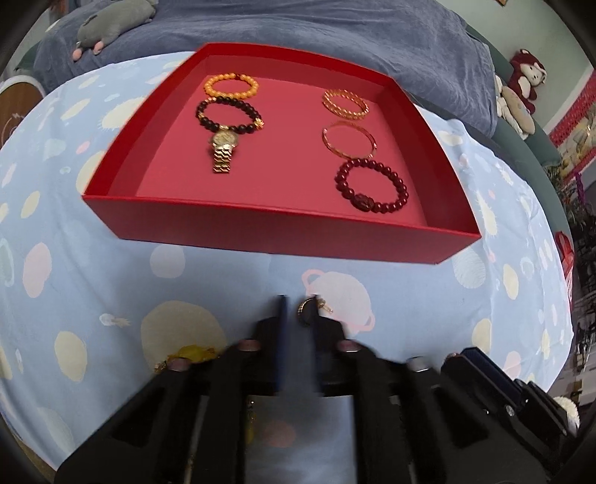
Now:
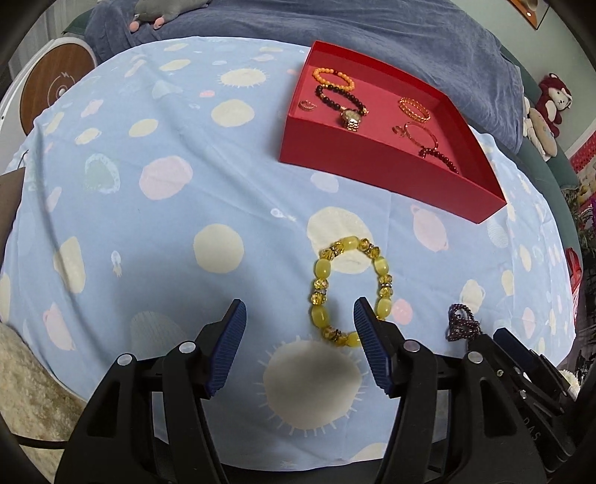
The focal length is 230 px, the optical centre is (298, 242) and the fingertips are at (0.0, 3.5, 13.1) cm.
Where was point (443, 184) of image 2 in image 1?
[364, 235]
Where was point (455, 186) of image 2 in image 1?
[387, 234]
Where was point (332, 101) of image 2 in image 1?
[211, 120]
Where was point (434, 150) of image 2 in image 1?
[368, 158]
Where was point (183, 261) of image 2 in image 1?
[51, 366]
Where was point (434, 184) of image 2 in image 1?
[348, 238]
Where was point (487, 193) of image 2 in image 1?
[445, 233]
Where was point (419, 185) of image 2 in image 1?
[322, 243]
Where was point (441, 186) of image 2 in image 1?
[361, 238]
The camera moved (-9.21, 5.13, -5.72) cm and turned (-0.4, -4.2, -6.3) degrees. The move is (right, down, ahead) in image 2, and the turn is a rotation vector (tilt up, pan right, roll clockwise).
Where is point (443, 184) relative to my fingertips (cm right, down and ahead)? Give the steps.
Match in image 1: (364, 235)
Lens distortion: too large to triangulate
Estimated depth ≈ 17.0 cm
Right of the camera ≈ 12.9 cm
Down from the camera ≈ -5.2 cm
From the fingertips = (right, down, depth) − fingertips = (12.9, -5.2, 17.0) − (0.0, 3.5, 13.1) = (12.9, -8.7, 3.9) cm
Between the fingers? no
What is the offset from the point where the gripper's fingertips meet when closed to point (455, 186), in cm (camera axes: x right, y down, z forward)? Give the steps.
Match in image 1: (387, 234)
Lens distortion: too large to triangulate
Estimated depth ≈ 16.8 cm
Right of the camera ≈ 14.3 cm
Down from the camera ≈ -5.1 cm
From the fingertips = (right, down, depth) − fingertips = (14.3, -5.1, 16.8) − (0.0, 3.5, 13.1) = (14.3, -8.6, 3.7) cm
Between the fingers? no
